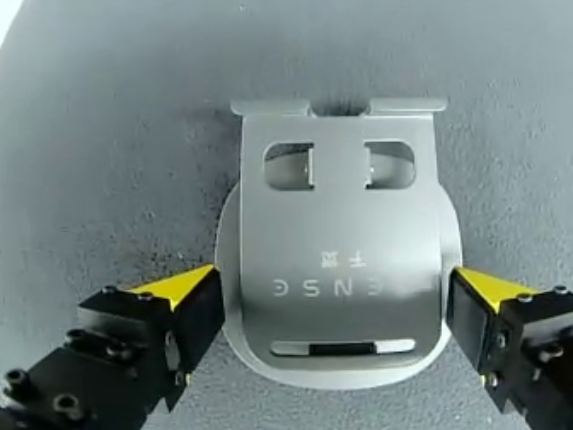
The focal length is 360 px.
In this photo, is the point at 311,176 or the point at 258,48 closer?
the point at 311,176

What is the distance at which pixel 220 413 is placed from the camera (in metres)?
0.123

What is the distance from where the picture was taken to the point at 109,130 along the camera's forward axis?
0.432ft

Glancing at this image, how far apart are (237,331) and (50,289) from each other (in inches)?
3.49

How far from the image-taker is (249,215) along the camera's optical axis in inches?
4.11

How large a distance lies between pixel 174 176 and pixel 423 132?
0.285ft

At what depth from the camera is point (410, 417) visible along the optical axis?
0.374 ft

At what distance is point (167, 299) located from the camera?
0.089 meters

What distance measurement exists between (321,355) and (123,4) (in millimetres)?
165

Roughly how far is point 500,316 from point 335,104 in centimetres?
8.7

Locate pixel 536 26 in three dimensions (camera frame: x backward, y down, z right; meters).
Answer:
(-0.110, -0.076, 0.105)

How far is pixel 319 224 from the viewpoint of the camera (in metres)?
0.101

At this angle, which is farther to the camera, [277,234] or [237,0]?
[237,0]

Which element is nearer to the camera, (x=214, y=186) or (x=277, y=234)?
(x=277, y=234)

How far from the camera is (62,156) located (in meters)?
0.135

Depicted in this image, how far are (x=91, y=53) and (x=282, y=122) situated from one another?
0.104 meters

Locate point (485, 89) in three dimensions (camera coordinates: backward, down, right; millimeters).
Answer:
(-113, -45, 74)

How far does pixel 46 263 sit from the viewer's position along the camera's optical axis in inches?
5.28

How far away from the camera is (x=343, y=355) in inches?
4.12

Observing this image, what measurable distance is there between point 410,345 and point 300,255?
43mm

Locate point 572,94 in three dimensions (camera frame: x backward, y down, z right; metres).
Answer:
(-0.107, -0.044, 0.117)
